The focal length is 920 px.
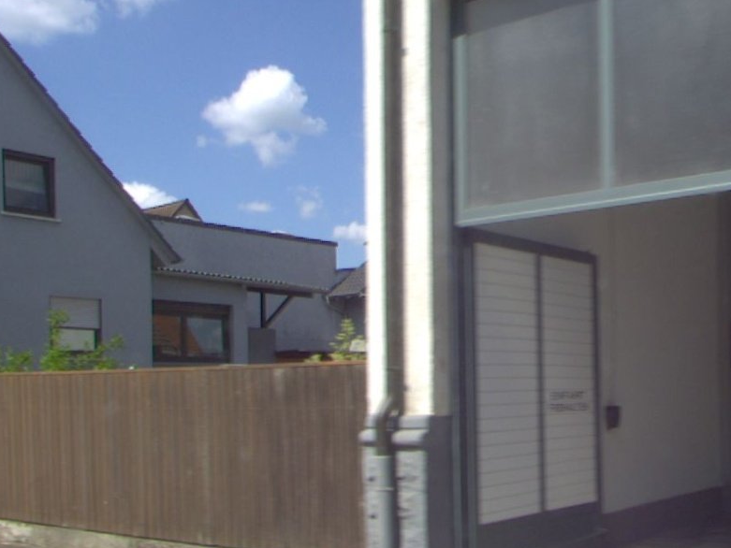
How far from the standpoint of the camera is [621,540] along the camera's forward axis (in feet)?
25.3

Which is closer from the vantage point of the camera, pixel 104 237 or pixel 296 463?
pixel 296 463

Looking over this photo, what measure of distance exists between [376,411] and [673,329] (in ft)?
12.7

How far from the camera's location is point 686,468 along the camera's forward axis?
8.70m

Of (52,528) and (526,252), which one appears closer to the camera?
(526,252)

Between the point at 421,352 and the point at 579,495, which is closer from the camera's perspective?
the point at 421,352

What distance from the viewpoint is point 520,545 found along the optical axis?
6397mm

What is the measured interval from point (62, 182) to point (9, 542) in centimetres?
1409

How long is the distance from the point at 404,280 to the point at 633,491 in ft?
10.9

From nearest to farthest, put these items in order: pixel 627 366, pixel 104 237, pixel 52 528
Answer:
1. pixel 627 366
2. pixel 52 528
3. pixel 104 237

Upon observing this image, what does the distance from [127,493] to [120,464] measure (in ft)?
0.80

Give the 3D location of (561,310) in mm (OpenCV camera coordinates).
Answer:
(1518, 258, 7024)

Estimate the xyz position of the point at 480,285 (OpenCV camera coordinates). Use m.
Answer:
(0.80, 0.07, 6.35)

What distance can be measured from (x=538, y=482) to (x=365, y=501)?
130 cm

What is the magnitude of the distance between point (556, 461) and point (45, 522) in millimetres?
4989

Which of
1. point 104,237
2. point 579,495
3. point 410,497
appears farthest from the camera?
point 104,237

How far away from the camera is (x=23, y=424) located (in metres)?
9.31

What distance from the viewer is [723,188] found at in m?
4.90

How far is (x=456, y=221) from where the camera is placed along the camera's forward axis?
6.20 meters

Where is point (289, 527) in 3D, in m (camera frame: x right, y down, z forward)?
(-0.56, 1.79, 6.81)

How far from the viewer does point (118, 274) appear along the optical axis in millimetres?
22874

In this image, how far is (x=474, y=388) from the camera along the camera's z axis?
6151 millimetres

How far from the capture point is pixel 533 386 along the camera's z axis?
665cm
